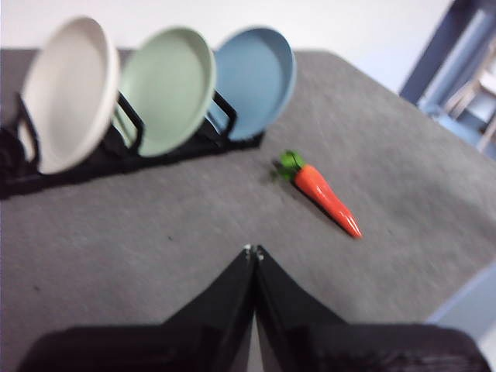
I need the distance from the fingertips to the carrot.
44.1 centimeters
